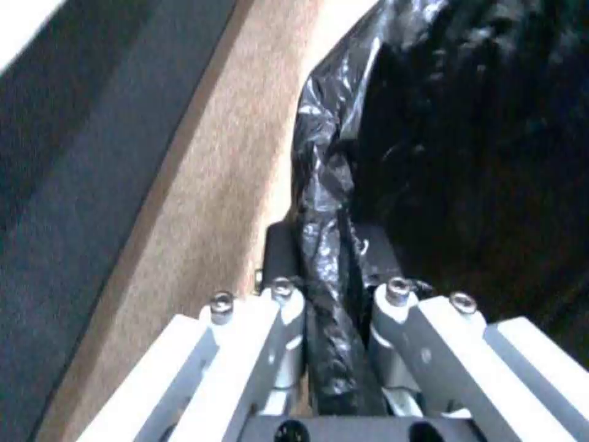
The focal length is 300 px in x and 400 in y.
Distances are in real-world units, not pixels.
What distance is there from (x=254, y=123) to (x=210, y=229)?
15.7 centimetres

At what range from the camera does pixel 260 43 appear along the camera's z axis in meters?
0.57

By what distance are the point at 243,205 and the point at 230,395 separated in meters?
0.38

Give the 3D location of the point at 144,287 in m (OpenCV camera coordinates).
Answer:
(-0.190, 0.066, 0.383)

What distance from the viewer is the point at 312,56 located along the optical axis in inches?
21.64

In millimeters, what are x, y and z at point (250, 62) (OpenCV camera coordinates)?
(-77, -215, 549)

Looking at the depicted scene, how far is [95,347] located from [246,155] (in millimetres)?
272

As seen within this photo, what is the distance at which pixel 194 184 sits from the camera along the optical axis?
444mm

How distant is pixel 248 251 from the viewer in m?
0.40

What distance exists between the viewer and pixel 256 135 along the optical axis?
0.48m

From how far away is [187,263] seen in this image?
1.295 feet

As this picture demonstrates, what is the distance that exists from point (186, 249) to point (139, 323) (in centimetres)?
8.7

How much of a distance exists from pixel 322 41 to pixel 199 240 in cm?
36.3

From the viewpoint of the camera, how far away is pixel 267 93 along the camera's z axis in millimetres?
515

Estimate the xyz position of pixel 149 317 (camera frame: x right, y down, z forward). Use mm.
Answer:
(-177, 91, 369)

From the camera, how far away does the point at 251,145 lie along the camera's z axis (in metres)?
0.47

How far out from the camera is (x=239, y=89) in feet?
1.71
